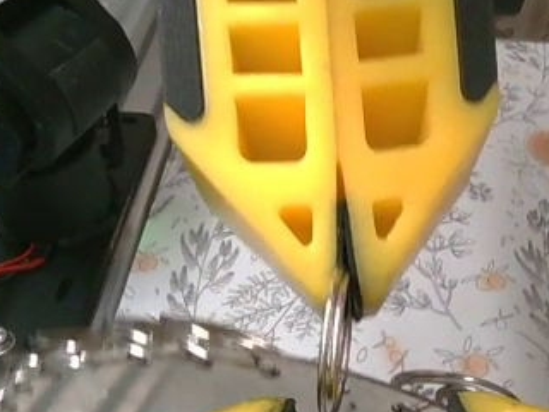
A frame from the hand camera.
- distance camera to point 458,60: 0.10 meters
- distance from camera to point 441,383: 0.34 meters
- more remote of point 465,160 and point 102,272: Point 102,272
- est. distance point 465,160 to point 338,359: 0.04 meters
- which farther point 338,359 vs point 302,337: Point 302,337
